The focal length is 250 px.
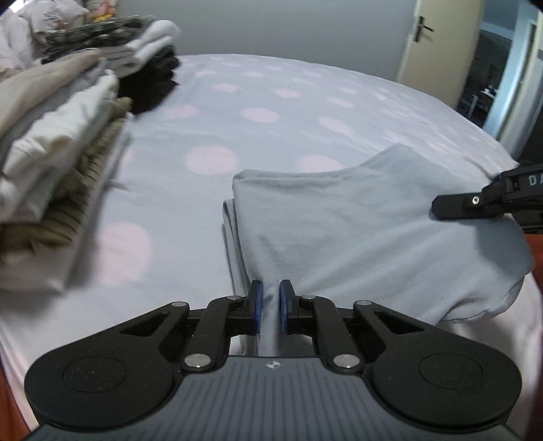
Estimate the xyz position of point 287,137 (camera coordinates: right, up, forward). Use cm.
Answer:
(2.5, 14.2, 38.8)

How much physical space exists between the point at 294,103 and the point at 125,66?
1.187ft

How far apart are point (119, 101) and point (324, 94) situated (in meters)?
0.519

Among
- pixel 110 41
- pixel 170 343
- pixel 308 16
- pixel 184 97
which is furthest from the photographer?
pixel 308 16

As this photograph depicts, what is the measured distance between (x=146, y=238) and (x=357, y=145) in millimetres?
364

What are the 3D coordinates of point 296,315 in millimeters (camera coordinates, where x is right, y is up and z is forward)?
(10, -37, 99)

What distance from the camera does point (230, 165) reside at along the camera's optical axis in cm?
31.3

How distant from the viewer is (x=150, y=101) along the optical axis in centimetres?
39.9

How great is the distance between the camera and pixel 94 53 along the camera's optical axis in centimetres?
19.7

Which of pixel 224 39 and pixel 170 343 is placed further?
pixel 224 39

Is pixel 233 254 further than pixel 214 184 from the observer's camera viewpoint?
No

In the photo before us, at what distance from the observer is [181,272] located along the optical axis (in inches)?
7.85

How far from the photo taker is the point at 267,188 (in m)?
0.230

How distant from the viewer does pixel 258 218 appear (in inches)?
8.06

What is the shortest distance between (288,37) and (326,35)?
0.298 m

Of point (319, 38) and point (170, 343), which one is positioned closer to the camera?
point (170, 343)

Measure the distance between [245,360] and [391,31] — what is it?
2.331 m

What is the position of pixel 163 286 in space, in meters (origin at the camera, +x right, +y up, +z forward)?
(-0.089, -0.049, 0.188)

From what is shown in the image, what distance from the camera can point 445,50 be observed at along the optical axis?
1423 millimetres

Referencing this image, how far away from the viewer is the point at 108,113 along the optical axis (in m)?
0.260

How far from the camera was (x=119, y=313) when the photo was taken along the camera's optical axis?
16.4 cm

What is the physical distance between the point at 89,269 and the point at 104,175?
11.2 centimetres

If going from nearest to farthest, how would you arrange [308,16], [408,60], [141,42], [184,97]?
[141,42], [184,97], [308,16], [408,60]
